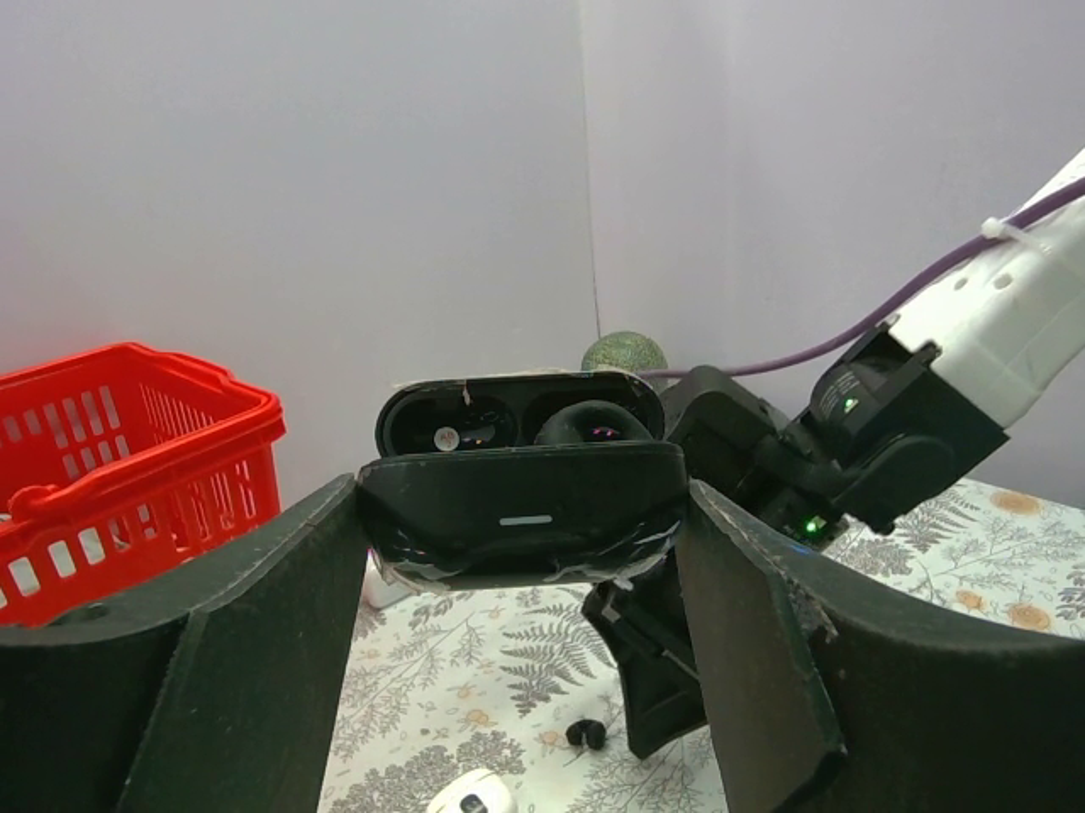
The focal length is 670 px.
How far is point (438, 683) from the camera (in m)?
0.518
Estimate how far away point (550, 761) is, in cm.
44.5
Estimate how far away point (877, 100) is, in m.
0.676
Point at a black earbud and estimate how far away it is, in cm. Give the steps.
Pixel: (589, 422)
Endpoints: (543, 425), (636, 418)
Size in pixels = √((636 - 543)² + (425 - 418)²) = 93 px
True size ≈ 2.1 cm
Depth = focal length × true size / size in pixels = 670 × 2.1 / 93 = 15.1 cm
